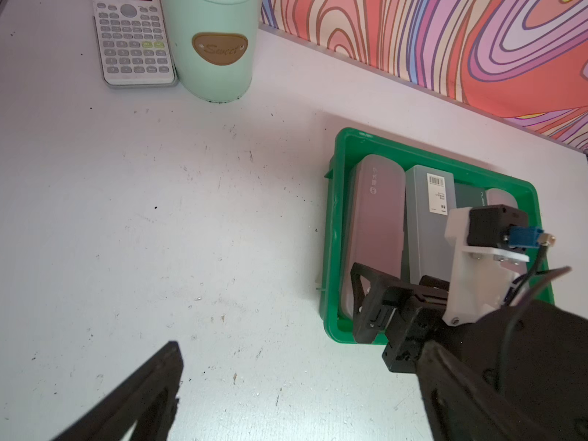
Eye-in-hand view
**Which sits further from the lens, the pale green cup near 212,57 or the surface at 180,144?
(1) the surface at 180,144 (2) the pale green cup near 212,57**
1

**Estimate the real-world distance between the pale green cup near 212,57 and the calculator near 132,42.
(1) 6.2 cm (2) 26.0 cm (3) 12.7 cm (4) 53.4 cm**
3

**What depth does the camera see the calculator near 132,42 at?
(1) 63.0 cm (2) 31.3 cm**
2

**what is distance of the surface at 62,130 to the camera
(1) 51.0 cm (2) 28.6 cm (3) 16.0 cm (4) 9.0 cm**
2

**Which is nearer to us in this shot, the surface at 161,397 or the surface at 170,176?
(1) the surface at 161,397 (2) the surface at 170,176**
1

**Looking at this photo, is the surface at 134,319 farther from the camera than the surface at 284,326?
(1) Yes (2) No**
2

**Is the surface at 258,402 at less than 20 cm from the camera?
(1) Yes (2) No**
2

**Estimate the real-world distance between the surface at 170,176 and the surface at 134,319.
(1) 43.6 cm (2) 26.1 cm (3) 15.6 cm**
3

